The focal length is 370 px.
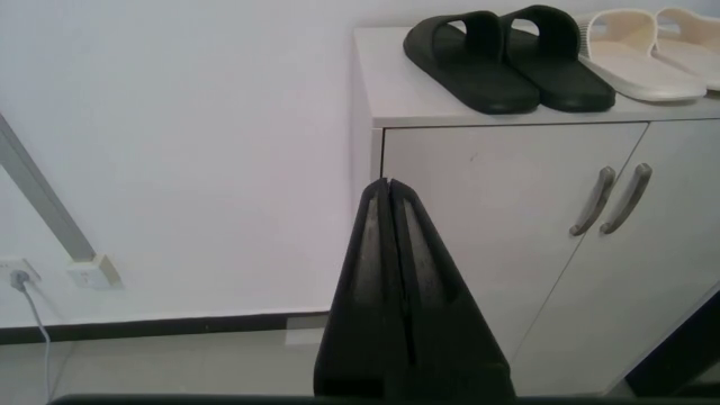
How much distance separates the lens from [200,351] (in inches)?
39.81

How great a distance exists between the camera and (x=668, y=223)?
0.48 m

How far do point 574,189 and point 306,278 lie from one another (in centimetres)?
67.5

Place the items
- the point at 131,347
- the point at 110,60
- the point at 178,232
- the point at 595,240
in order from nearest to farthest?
1. the point at 595,240
2. the point at 110,60
3. the point at 178,232
4. the point at 131,347

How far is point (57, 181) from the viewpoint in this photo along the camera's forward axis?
70.9 cm

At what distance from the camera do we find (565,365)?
0.75 meters

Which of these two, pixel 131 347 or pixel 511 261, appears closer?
pixel 511 261

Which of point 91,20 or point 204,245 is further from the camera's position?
point 204,245

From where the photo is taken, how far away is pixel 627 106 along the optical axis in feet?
1.23

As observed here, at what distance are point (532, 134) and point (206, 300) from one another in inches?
35.11

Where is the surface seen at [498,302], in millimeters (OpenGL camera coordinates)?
(223, -149, -562)

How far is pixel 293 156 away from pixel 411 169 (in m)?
0.38

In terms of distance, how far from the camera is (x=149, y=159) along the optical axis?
2.274ft

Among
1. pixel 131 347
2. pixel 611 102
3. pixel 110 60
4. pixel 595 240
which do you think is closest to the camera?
pixel 611 102

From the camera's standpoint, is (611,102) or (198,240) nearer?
(611,102)

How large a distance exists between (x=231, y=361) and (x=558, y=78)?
1.00 metres

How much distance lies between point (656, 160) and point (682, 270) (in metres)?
0.27

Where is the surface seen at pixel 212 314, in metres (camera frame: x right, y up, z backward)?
(-0.395, -0.299, -1.007)

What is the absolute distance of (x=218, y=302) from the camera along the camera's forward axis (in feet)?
3.20

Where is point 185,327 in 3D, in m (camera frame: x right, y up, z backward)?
(-0.474, -0.340, -1.015)

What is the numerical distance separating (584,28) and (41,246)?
1085mm

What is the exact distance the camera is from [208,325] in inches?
40.06

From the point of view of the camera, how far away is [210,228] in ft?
2.66
